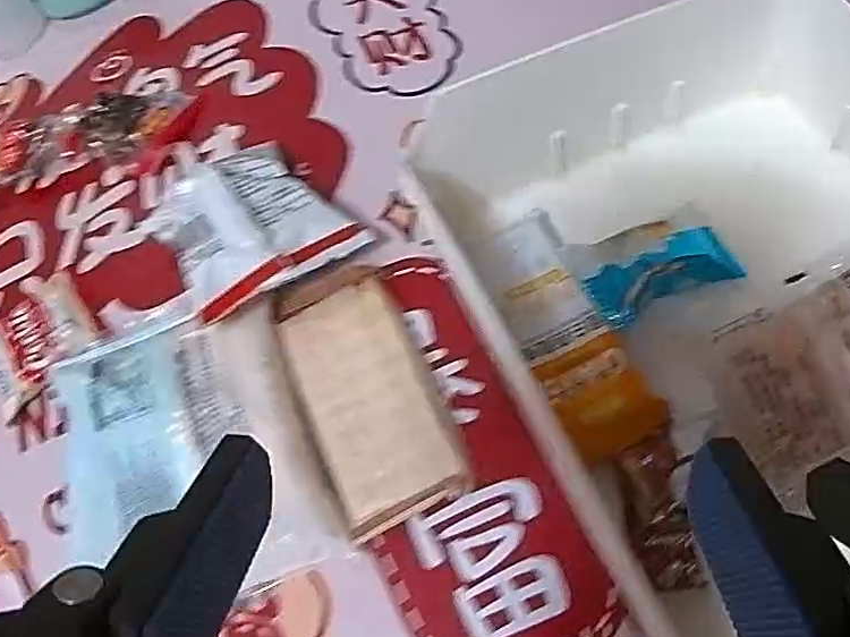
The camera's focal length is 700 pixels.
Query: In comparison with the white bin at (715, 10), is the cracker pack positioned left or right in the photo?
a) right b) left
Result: b
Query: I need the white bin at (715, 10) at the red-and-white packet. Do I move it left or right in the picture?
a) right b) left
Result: b
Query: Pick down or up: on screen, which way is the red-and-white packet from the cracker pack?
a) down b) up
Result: b
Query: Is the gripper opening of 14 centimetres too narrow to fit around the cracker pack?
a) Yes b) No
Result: b
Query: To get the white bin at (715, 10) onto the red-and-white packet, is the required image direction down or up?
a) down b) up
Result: a
